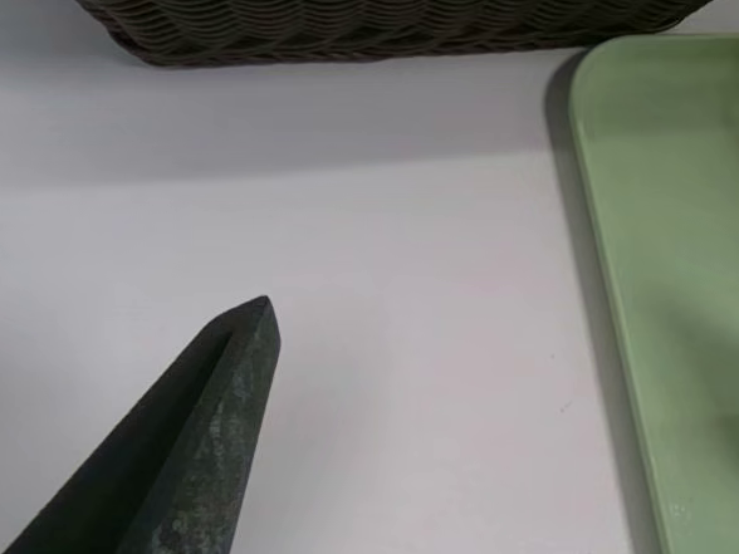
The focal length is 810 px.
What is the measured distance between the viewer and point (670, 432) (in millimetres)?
278

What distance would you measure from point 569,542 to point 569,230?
120 millimetres

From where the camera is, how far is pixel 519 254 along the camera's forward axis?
309 millimetres

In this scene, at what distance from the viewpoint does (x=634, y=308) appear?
297 millimetres

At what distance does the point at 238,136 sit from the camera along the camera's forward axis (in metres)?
0.330

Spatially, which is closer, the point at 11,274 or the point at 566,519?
the point at 566,519

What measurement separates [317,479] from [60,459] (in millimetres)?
82

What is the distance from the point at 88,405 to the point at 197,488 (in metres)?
0.211

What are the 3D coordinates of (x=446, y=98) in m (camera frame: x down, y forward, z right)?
(-0.072, 0.338, 0.033)

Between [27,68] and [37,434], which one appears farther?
[27,68]

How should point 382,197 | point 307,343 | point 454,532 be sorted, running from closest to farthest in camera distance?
1. point 454,532
2. point 307,343
3. point 382,197

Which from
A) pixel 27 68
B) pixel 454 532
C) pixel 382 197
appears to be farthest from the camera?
pixel 27 68

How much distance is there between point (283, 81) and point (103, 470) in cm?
27.1

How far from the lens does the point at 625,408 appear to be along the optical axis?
28.4cm

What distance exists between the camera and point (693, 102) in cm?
33.7

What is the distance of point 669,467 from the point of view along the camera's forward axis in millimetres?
272

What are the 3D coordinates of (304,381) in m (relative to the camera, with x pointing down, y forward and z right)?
(0.037, 0.289, -0.021)

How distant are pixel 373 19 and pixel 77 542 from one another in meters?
0.260

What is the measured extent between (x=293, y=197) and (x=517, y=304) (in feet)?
0.306

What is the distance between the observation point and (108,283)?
30.5 centimetres

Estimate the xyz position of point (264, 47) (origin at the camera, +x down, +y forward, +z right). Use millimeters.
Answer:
(-86, 325, -37)

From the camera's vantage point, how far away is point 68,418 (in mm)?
285
